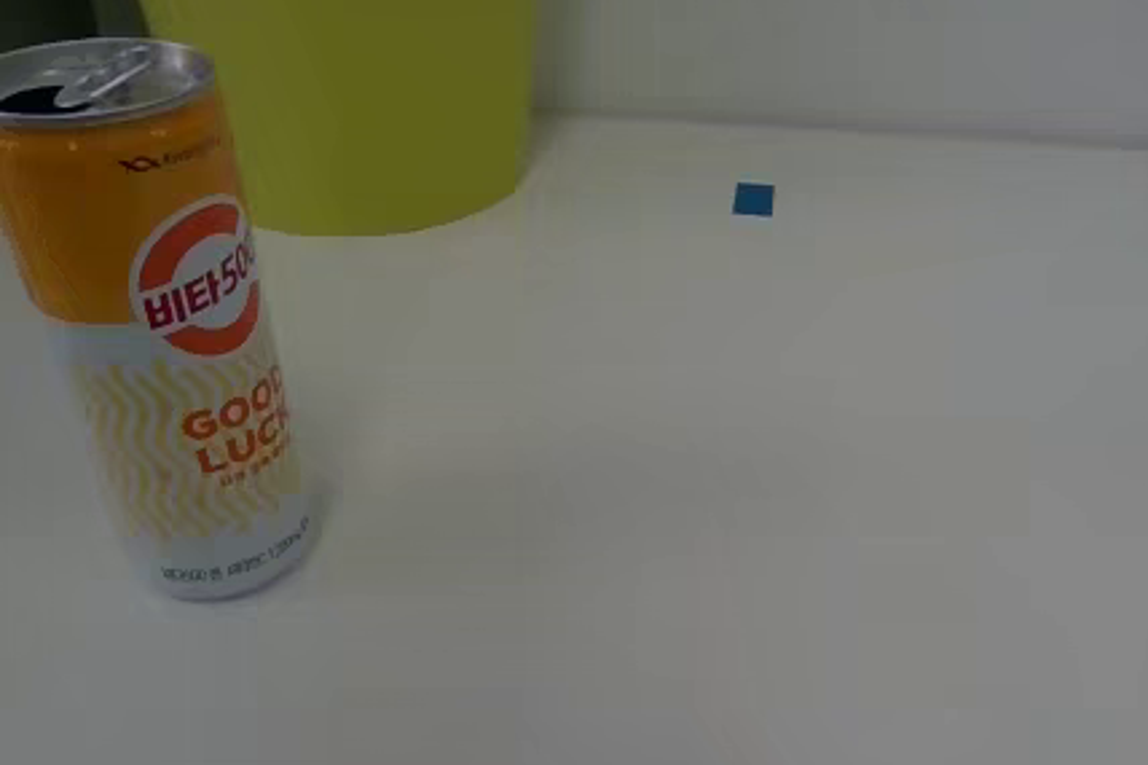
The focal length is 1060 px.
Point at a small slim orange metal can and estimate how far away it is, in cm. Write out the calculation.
Pixel: (186, 320)
Edge pixels: (85, 42), (208, 597)
Size in the image = √((208 − 85)² + (597 − 42)²) = 568 px
Real size ≈ 13.6 cm
Distance from the camera = focal length × real size / size in the image = 1060 × 13.6 / 568 = 25.4 cm
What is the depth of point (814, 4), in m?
0.547
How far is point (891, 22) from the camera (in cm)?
55.1
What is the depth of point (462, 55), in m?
0.436
